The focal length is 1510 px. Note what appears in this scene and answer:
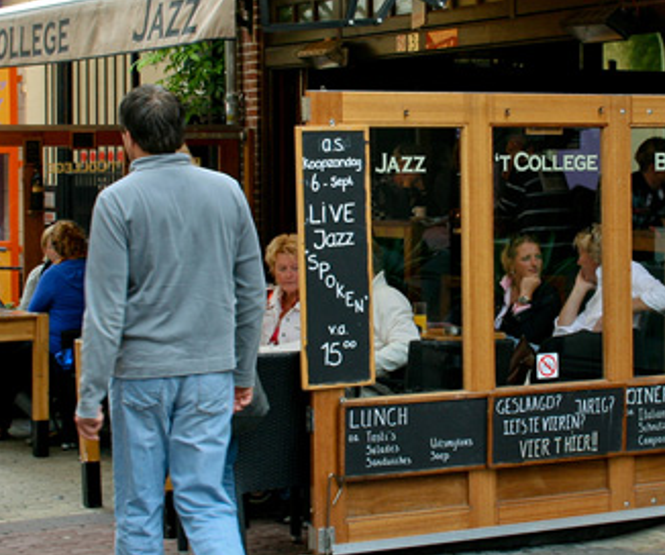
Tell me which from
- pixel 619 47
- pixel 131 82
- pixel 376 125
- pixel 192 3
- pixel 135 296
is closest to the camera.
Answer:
pixel 135 296

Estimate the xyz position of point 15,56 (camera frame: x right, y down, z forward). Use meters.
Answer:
(-1.86, -1.30, 8.72)

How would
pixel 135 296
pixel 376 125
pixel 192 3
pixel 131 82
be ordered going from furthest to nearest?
pixel 131 82 > pixel 192 3 > pixel 376 125 > pixel 135 296

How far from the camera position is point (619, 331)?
665 centimetres

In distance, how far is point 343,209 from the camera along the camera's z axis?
6.05 m

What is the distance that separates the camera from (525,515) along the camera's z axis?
646 cm

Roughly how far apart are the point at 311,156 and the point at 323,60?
4503mm

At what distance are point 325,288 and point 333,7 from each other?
16.0 feet

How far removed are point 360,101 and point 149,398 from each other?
1783 millimetres

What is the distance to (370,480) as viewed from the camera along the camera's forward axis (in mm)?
6164

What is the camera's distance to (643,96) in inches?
259

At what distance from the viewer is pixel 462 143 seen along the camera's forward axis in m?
6.24

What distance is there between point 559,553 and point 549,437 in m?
0.49

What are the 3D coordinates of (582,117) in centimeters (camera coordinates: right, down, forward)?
(107, -69, 650)

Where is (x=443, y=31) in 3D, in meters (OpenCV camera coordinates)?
(0.70, -1.54, 9.44)

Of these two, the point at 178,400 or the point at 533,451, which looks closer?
the point at 178,400

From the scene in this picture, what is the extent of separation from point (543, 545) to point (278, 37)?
5.45 meters

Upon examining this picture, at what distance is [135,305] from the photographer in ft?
15.6

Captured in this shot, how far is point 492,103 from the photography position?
627cm

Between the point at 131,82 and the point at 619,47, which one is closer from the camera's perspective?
the point at 619,47

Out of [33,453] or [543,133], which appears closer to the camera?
[543,133]

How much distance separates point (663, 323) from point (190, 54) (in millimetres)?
5745

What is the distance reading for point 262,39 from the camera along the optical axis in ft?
36.6
